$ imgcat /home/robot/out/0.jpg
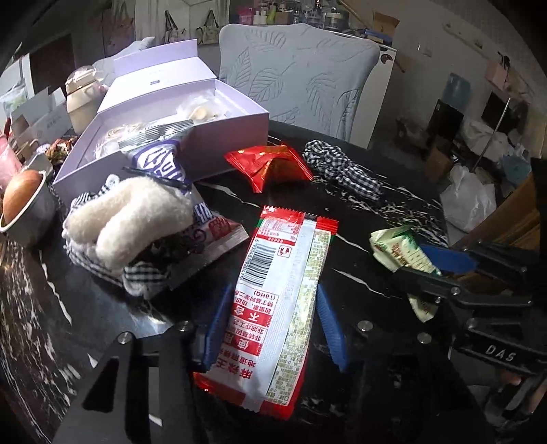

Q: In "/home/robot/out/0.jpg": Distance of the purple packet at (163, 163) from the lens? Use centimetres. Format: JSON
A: {"answer_cm": 11.7}
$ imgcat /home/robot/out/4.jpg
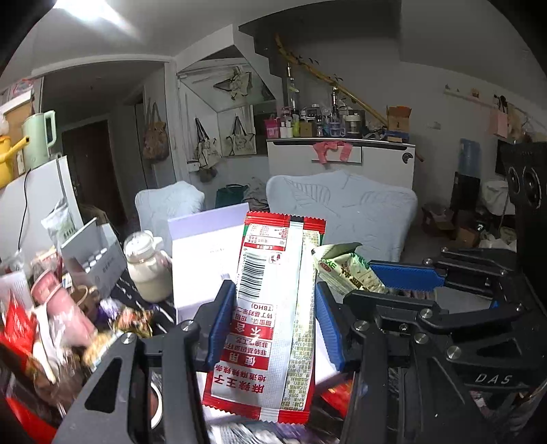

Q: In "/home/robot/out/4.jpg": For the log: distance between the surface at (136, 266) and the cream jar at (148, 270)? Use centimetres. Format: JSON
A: {"answer_cm": 3.1}
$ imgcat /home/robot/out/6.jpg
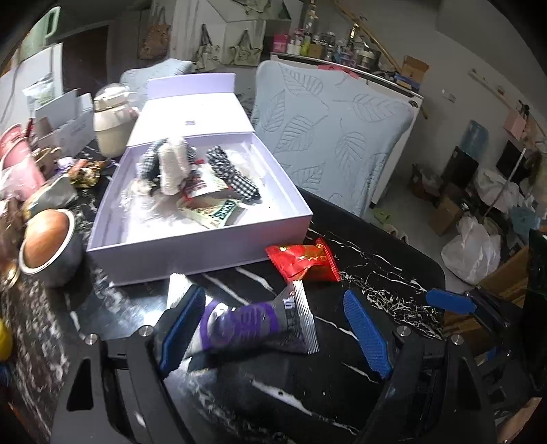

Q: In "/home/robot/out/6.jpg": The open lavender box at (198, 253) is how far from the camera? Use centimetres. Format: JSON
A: {"answer_cm": 18.4}
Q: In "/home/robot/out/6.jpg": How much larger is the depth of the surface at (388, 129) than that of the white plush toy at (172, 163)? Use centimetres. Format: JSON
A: {"answer_cm": 21.2}
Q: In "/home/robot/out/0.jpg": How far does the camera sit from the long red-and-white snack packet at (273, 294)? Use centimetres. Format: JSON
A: {"answer_cm": 12.2}
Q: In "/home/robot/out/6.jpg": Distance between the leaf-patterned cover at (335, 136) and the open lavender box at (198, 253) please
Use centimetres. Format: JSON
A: {"answer_cm": 46.3}
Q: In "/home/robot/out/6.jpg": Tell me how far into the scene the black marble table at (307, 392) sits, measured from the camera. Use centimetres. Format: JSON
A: {"answer_cm": 13.5}
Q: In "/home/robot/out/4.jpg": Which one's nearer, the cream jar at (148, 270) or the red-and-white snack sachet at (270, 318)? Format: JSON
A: {"answer": "red-and-white snack sachet"}
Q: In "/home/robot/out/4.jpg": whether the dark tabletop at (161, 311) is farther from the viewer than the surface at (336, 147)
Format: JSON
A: {"answer": false}
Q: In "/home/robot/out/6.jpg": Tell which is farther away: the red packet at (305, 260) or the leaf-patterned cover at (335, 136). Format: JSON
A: {"answer": "leaf-patterned cover"}
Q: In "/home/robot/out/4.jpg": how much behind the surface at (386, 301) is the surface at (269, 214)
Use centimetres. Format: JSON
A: {"answer_cm": 6.0}
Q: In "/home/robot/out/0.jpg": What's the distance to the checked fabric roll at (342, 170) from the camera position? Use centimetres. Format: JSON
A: {"answer_cm": 18.8}
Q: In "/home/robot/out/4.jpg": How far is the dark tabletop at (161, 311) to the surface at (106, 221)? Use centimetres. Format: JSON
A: {"answer_cm": 69.4}
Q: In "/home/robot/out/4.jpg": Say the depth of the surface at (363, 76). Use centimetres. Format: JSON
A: {"answer_cm": 150.2}
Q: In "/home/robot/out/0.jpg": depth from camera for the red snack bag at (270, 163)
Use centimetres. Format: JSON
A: {"answer_cm": 17.0}
